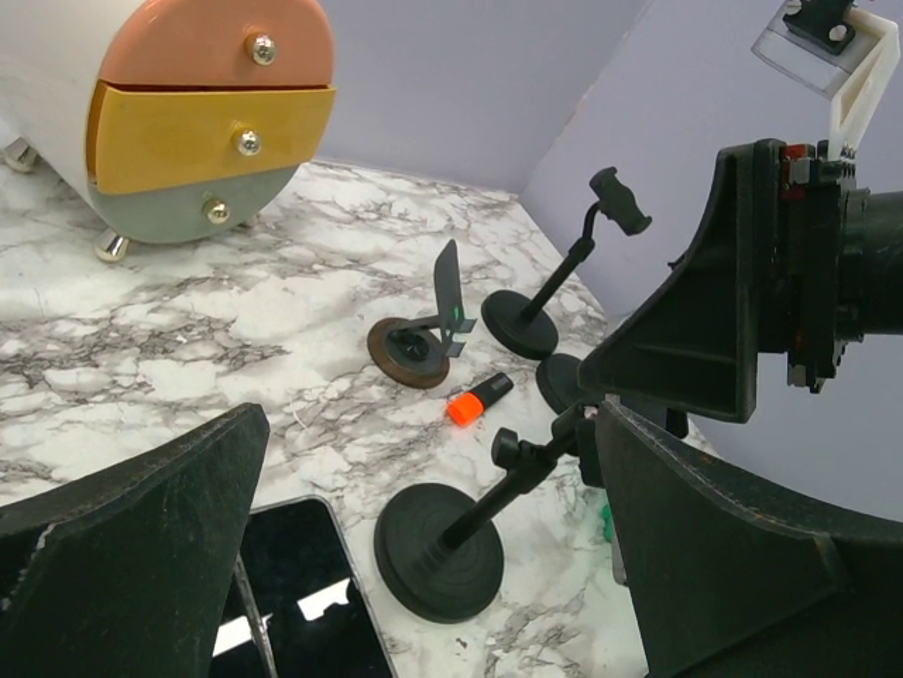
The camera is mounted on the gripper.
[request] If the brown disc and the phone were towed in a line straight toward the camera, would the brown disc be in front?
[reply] no
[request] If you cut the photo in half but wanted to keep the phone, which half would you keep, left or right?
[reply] left
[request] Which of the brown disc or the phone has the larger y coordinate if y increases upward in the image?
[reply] the brown disc
